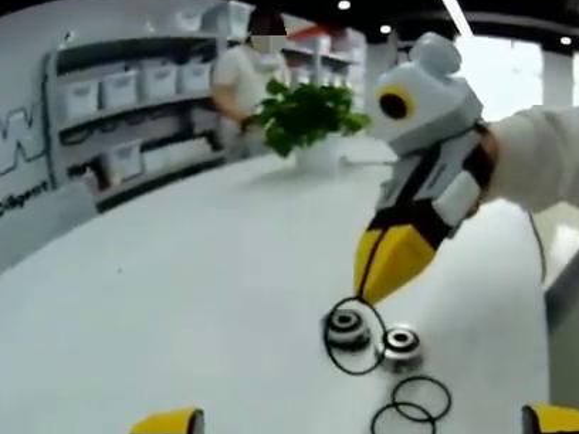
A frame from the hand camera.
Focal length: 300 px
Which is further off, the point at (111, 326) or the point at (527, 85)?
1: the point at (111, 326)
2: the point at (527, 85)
2
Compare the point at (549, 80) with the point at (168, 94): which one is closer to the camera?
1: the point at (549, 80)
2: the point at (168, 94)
2
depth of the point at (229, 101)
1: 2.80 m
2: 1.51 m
2
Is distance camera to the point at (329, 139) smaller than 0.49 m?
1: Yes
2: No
2
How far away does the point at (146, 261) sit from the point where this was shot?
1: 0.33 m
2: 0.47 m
2
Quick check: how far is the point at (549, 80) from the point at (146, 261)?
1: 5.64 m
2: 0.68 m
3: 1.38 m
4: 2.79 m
1
